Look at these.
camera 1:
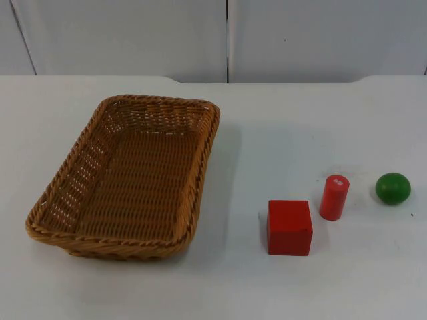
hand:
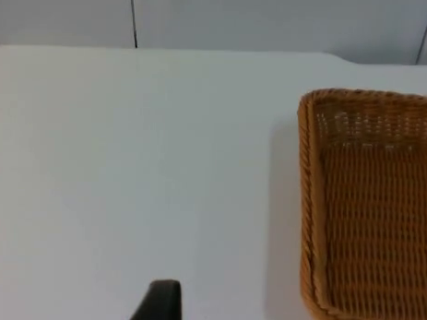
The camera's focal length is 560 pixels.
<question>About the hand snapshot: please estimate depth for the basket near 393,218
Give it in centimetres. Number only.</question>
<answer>55.6</answer>
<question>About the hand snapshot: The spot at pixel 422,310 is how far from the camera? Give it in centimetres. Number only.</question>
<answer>10.4</answer>
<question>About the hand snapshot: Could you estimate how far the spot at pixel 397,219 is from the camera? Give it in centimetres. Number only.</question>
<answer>55.4</answer>
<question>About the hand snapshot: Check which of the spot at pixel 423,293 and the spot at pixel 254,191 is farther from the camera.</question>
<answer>spot at pixel 254,191</answer>
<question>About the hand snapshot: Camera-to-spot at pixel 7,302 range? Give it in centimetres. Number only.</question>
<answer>49.4</answer>
